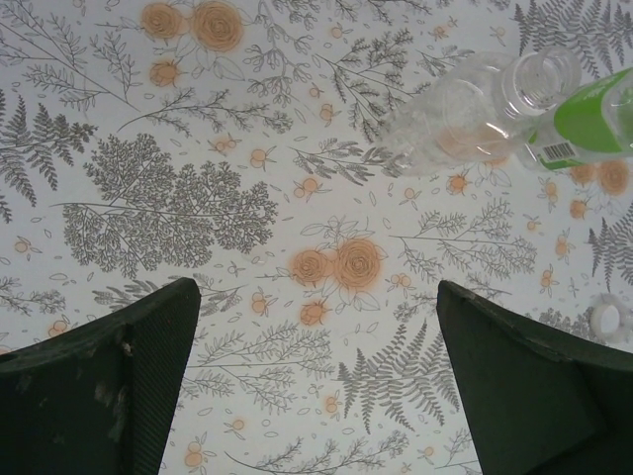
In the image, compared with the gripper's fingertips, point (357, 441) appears lower.
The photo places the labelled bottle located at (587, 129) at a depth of 29 cm.
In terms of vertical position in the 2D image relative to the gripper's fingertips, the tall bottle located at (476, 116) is further up.
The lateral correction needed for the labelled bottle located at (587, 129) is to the right.
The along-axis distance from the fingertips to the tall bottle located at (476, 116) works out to 11 cm.
